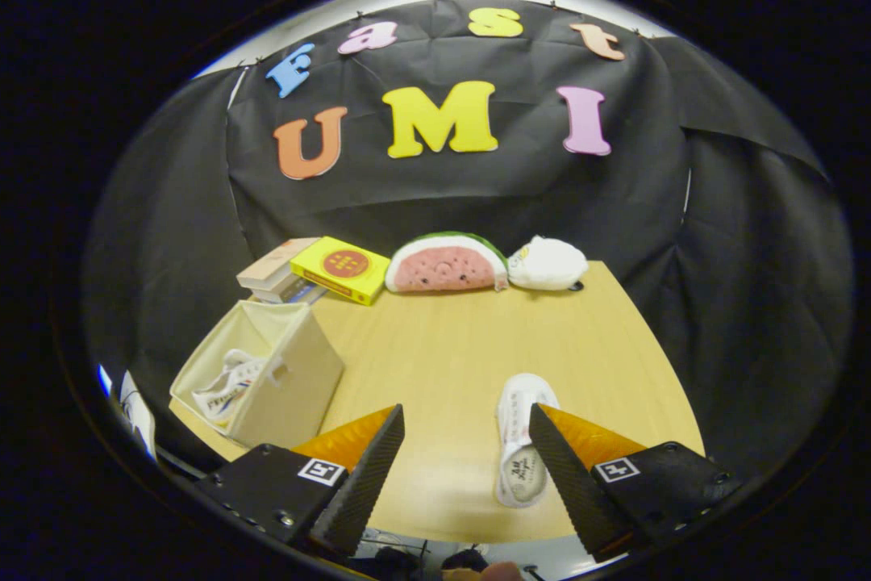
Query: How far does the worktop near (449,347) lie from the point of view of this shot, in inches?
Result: 19.0 in
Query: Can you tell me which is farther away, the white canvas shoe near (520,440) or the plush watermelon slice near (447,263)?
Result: The plush watermelon slice
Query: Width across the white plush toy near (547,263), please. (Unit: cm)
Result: 19.5 cm
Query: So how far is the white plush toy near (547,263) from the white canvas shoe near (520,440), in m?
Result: 0.451 m
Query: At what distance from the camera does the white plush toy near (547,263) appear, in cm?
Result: 57.8 cm
